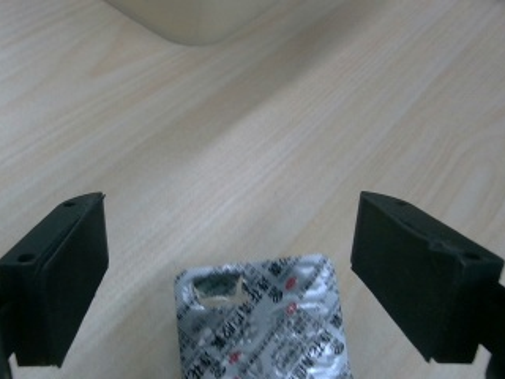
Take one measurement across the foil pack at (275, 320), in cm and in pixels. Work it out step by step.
True size ~ 5.6 cm
Edges: (177, 328), (340, 315)
Apparent size = sqrt((340 - 177)**2 + (328 - 315)**2) = 164 px
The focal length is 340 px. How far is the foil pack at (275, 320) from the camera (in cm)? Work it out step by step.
Depth = focal length * true size / apparent size = 340 * 5.6 / 164 = 11.6 cm
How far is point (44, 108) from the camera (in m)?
0.17
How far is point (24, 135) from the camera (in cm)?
16.2
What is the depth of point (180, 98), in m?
0.18
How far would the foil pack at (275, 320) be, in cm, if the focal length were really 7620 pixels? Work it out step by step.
Depth = focal length * true size / apparent size = 7620 * 5.6 / 164 = 260.2 cm
